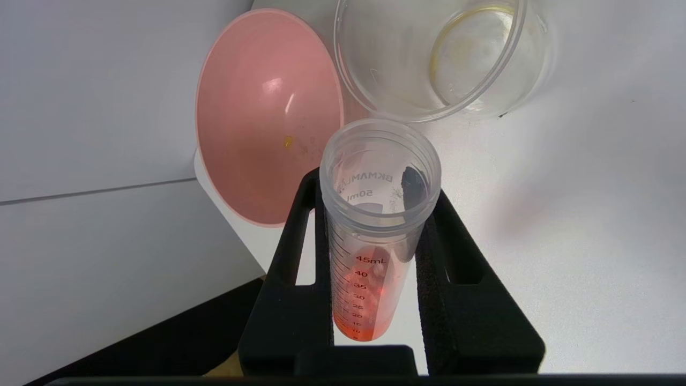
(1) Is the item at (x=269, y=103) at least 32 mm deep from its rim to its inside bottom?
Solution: Yes
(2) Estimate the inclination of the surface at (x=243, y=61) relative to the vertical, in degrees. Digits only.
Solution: 19
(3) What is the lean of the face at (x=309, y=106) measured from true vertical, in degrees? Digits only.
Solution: 83
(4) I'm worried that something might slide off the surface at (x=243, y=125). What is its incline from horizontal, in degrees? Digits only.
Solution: 65
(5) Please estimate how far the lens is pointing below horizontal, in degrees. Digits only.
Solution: 54
